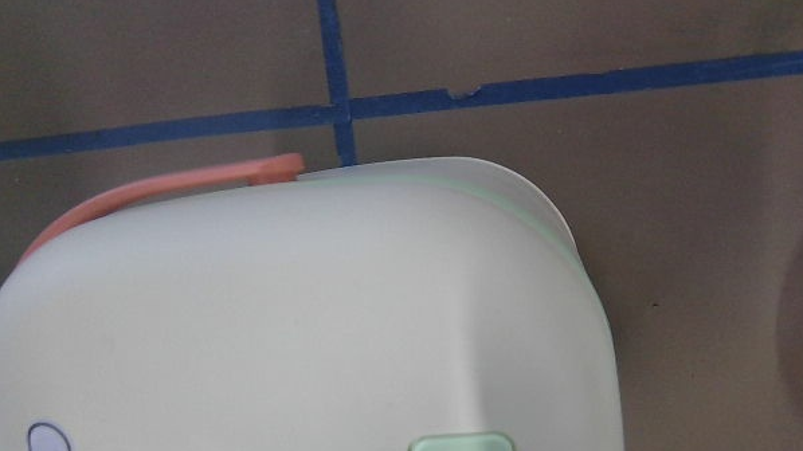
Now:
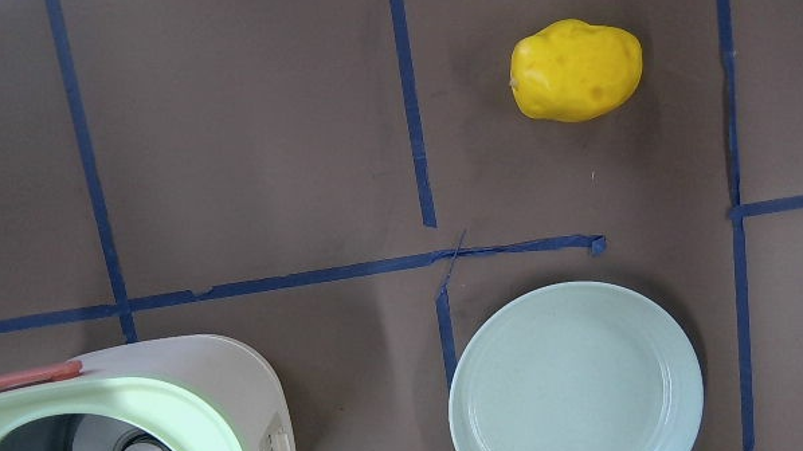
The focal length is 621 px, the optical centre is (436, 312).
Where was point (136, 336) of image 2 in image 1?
[355, 157]
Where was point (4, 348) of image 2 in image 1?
[171, 163]
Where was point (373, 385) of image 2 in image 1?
[717, 273]
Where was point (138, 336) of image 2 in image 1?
[359, 157]
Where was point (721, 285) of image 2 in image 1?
out of view
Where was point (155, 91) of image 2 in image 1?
out of view
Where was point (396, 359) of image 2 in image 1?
[767, 232]
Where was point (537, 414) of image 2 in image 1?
out of view
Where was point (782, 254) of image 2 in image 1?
out of view
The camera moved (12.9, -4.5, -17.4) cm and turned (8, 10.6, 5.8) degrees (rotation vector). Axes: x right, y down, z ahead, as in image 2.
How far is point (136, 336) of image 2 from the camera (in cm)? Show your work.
In image 1: (355, 157)
Lens distortion: small
With the camera's turn undone = (355, 157) rotated by (-8, -10.6, -5.8) degrees = (226, 257)
Parallax in x = 226 − 136 = 90 px
Pixels from centre = 226 − 436 = -210 px
Depth = (focal length × move right − pixels from centre × move ahead) / parallax = (621 × 12.9 − (-210) × (-17.4)) / 90 = (8010.9 − 3654) / 90 = 4356.9 / 90 = 48.4 cm
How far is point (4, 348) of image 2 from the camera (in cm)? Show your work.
In image 1: (171, 163)
Lens distortion: small
With the camera's turn undone = (171, 163) rotated by (-8, -10.6, -5.8) degrees = (19, 277)
Parallax in y = 277 − 348 = -71 px
Pixels from centre = 277 − 312 = -35 px
Depth = (focal length × move down − pixels from centre × move ahead) / parallax = (621 × (-4.5) − (-35) × (-17.4)) / (-71) = (-2794.5 − 609) / (-71) = -3403.5 / (-71) = 47.9 cm
